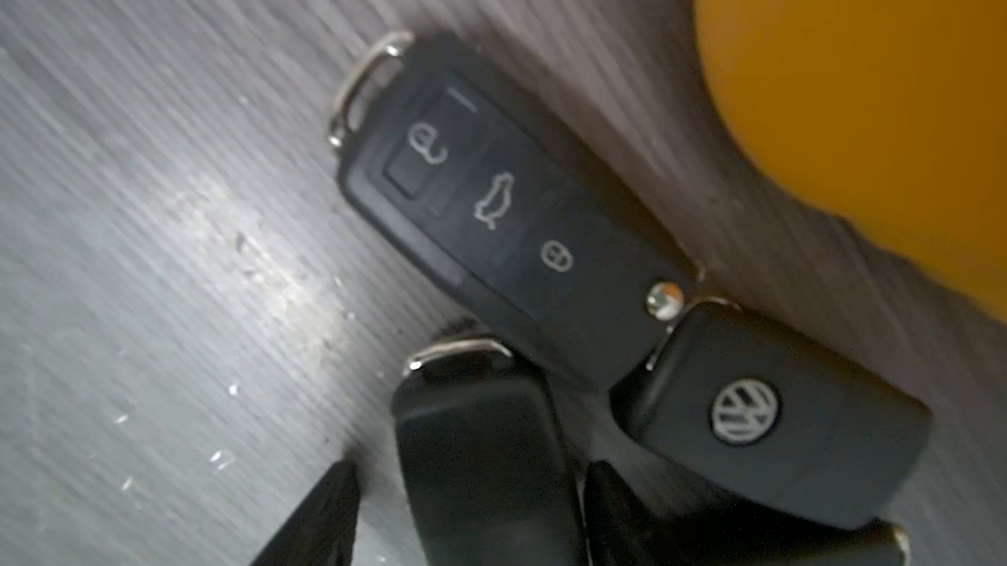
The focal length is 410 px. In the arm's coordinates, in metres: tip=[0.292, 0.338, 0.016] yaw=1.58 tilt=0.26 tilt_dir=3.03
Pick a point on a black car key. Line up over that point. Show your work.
Black car key: at (754, 406)
Going straight down, the gripper lands at: (486, 479)
Gap right in the picture ≈ 0.047 m
Gap up in the picture ≈ 0.028 m
Picture right, in the arm's axes = (cos(yaw), sin(yaw)) = (cos(1.58), sin(1.58)) = (-0.009, 1.000)
Picture up, in the arm's axes = (-sin(yaw), cos(yaw)) = (-1.000, -0.009)
Move = gap right × picture right + gap up × picture up = 0.047 × (-0.009, 1.000) + 0.028 × (-1.000, -0.009) = (-0.028, 0.047) m
Goal = tip + move = (0.292, 0.338) + (-0.028, 0.047) = (0.264, 0.385) m
Length of the move = √((-0.028)² + 0.047²) = 0.055 m
Lined up before the move (within 0.02 m)? 0.055 ≥ 0.02, so no
